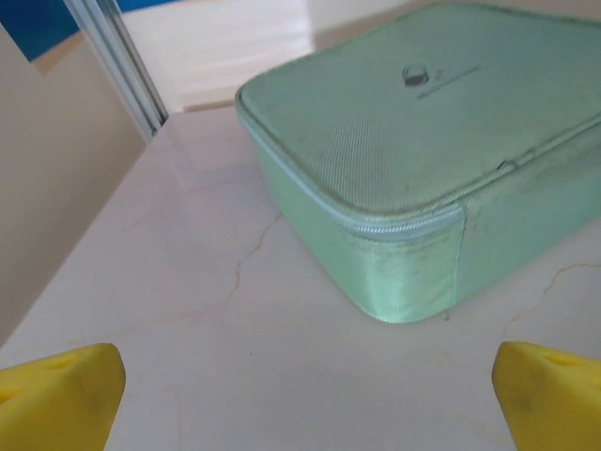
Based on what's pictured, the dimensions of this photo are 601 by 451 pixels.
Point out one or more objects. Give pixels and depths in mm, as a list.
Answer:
- mint green zip case [423, 161]: 195 mm

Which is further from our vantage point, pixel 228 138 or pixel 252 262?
pixel 228 138

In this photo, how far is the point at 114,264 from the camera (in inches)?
12.77

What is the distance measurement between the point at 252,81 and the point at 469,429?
11.27 inches

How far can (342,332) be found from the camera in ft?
0.767

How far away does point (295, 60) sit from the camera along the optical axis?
1.063 feet

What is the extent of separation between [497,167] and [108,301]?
290 mm

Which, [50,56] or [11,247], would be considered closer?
[11,247]

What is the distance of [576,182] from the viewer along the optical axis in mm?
207

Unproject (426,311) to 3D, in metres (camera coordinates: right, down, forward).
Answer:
(0.075, 0.051, 0.219)

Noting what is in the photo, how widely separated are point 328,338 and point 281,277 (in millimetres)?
62

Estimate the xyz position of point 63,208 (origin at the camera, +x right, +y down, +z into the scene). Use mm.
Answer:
(-259, -18, 399)

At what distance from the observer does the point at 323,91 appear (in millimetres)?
275

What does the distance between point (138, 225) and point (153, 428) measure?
0.200 metres

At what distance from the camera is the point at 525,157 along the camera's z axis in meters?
0.186

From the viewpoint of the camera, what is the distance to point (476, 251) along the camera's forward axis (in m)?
0.198

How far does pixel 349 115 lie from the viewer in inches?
9.61

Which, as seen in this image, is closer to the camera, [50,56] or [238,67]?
[50,56]
